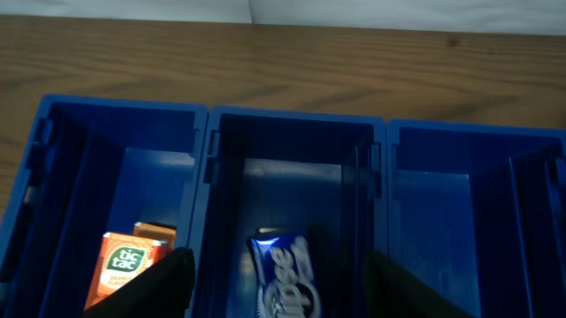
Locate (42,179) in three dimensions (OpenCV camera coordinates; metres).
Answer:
(-0.132, 0.010, 0.158)

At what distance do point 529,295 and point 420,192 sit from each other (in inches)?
3.45

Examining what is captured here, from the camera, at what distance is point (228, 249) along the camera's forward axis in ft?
0.66

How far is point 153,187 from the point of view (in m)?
0.23

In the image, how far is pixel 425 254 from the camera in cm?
21.5

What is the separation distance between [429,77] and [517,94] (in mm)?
78

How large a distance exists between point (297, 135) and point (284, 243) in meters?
0.07

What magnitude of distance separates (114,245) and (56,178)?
0.05 m

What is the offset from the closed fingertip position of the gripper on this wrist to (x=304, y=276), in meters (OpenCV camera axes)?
(0.014, 0.038, 0.073)

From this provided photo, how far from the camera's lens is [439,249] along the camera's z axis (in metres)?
0.21

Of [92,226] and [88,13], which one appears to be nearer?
[92,226]

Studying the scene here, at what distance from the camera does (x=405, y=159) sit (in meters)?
0.21

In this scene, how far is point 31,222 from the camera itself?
153 millimetres

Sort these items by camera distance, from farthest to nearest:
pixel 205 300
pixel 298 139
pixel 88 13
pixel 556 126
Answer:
1. pixel 88 13
2. pixel 556 126
3. pixel 298 139
4. pixel 205 300

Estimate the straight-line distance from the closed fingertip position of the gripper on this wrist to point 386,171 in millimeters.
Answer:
81

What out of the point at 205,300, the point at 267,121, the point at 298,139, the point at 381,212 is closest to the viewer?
the point at 205,300

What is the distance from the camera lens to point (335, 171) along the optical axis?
0.754 feet

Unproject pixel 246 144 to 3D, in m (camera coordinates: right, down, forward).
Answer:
(-0.025, -0.012, 0.204)

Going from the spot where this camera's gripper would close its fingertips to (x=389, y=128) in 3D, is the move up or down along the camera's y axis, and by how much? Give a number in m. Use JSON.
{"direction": "up", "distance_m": 0.049}

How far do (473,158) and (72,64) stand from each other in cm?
34.5

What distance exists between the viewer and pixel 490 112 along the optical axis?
250 millimetres

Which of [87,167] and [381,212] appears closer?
[381,212]

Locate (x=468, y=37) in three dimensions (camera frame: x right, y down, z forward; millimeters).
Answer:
(175, -117, 269)

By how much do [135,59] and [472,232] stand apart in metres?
0.32

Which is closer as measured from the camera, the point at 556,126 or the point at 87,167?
the point at 87,167

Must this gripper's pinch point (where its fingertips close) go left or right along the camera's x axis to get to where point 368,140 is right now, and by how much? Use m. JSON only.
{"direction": "right", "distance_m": 0.050}

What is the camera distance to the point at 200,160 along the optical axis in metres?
0.15
